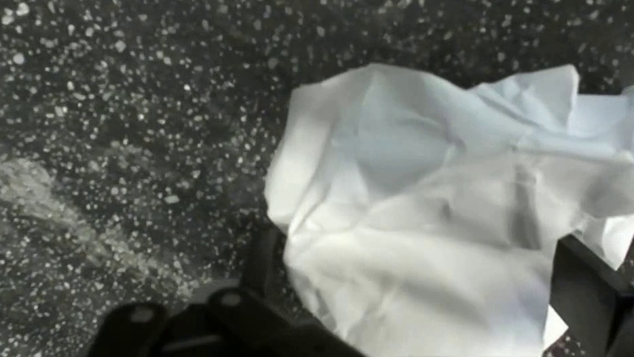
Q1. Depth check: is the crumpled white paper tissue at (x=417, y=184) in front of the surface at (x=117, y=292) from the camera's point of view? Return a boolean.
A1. True

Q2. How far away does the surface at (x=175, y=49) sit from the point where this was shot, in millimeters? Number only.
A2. 159

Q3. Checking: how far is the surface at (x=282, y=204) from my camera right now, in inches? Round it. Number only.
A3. 6

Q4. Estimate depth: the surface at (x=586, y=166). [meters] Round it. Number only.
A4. 0.14

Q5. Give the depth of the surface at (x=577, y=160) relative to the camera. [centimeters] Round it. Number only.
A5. 14

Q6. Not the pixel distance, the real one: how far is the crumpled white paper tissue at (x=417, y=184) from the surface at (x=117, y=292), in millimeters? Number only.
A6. 135

